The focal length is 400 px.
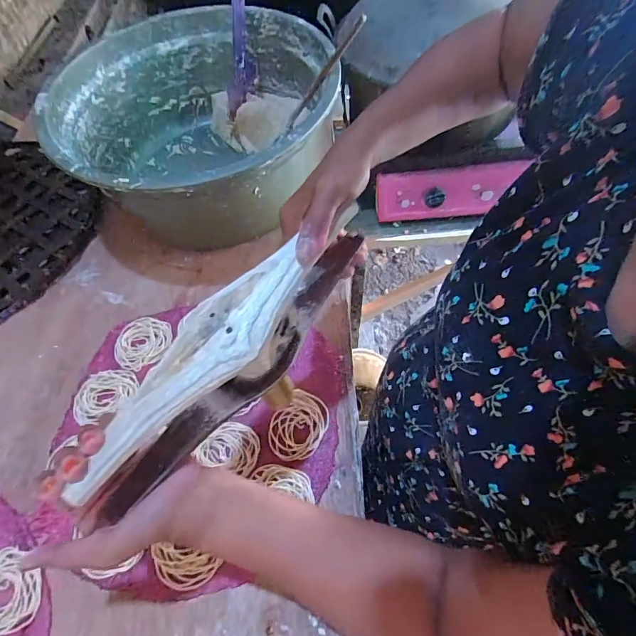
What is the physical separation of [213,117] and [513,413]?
72.5cm

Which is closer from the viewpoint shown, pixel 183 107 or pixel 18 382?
pixel 18 382

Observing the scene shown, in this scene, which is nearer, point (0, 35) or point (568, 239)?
point (568, 239)

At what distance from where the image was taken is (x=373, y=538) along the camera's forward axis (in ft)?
1.046

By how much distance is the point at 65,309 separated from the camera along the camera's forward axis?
57.5 cm

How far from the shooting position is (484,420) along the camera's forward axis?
11.64 inches

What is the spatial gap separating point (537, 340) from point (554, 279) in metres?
0.043

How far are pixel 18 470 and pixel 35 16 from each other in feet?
4.628

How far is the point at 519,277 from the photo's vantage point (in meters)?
0.291

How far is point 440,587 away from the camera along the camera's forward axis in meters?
0.289

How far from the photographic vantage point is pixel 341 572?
29.0cm

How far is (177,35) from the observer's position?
0.660 m

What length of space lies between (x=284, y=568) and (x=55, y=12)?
1697 millimetres

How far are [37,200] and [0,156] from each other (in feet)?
0.569

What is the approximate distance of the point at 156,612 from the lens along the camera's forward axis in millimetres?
372

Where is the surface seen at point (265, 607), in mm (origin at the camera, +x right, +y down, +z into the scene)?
(-48, 267, 367)

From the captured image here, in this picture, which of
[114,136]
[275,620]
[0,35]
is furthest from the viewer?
[0,35]

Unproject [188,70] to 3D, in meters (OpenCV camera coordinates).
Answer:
(-0.228, -0.437, 0.703)

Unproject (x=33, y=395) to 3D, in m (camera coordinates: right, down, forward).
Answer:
(-0.350, 0.096, 0.490)

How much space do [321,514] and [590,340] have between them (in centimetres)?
23.7

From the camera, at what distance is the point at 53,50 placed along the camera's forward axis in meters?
1.216

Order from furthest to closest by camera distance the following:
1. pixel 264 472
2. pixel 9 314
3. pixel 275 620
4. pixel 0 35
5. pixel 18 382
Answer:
pixel 0 35
pixel 9 314
pixel 18 382
pixel 264 472
pixel 275 620

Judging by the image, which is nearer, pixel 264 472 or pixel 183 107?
pixel 264 472
